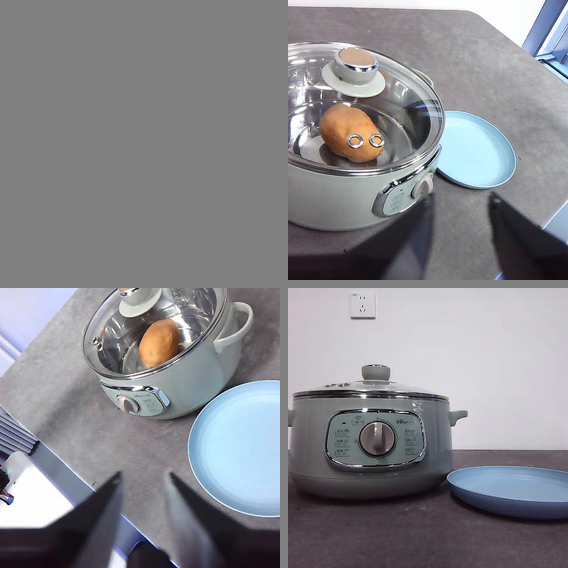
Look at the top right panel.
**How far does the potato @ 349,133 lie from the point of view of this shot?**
Approximately 35.8 cm

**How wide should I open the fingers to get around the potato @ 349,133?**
Approximately 8.9 cm

